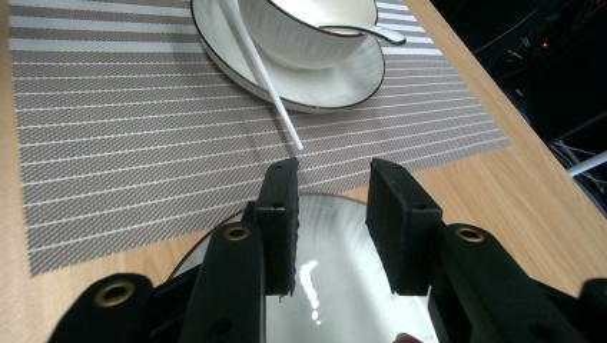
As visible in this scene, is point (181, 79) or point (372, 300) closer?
point (372, 300)

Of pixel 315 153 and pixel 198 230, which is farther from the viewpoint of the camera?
pixel 315 153

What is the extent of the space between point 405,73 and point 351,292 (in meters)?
0.27

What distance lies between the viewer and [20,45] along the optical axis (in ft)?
0.68

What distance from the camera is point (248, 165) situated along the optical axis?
22.3 cm

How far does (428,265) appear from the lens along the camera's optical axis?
0.243 feet

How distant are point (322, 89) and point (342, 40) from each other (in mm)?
64

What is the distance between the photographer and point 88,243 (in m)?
0.16

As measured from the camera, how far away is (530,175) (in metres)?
0.35

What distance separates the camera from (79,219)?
168 millimetres

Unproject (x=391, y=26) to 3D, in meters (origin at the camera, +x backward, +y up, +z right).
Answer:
(-0.411, 0.192, 0.117)

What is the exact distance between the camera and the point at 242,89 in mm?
258

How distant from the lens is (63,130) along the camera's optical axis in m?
0.19

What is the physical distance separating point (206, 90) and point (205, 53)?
0.04 metres

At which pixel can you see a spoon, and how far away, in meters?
(358, 29), 0.227 meters

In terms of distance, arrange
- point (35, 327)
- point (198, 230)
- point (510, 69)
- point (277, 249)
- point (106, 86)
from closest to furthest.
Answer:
point (277, 249)
point (35, 327)
point (198, 230)
point (106, 86)
point (510, 69)

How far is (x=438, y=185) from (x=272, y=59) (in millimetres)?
188

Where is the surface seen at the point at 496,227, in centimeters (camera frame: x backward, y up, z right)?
(-28.8, -5.3, 18.0)
